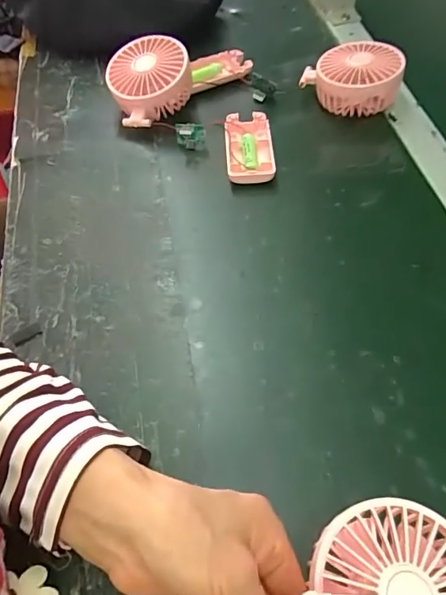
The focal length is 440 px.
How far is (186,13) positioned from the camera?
1.807 ft

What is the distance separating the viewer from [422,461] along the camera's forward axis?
0.943 ft

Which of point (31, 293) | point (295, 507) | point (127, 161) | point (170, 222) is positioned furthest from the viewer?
point (127, 161)

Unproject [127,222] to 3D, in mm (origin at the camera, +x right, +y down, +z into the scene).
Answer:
(-89, -69, 412)

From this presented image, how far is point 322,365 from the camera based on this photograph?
0.330 m

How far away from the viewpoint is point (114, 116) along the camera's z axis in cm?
48.4

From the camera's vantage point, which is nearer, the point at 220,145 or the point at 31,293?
the point at 31,293

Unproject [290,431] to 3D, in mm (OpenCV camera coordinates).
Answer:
(46, 91, 302)

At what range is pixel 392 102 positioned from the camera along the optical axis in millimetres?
478

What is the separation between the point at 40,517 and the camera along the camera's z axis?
0.751 feet

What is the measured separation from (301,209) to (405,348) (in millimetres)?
154

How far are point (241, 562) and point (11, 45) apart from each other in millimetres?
653

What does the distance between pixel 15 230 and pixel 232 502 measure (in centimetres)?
31.2

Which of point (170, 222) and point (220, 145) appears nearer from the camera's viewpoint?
point (170, 222)

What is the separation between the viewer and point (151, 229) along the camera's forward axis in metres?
0.407

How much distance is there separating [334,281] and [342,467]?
14.9 cm

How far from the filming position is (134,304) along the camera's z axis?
362 millimetres

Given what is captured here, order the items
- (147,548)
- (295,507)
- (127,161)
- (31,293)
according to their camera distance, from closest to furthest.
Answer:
(147,548)
(295,507)
(31,293)
(127,161)

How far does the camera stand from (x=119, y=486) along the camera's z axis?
21.2 centimetres

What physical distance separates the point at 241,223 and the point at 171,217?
2.61 inches

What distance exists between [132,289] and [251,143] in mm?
196

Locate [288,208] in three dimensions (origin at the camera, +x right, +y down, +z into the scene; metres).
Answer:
(0.060, -0.082, 0.410)

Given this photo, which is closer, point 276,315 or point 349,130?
point 276,315
